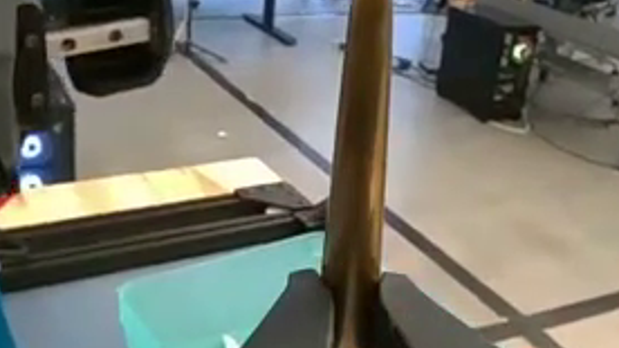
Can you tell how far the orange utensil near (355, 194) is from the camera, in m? About 0.095 metres from the camera.
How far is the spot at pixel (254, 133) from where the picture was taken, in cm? That's 325.8 centimetres.
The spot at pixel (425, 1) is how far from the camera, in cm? It's roughly 546.1 centimetres from the lens.
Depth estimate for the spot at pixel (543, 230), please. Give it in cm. Depth: 263.1 centimetres.
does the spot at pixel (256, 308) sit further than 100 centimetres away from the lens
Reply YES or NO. NO.
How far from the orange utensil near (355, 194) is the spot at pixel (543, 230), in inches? Looks like 105.4 inches.
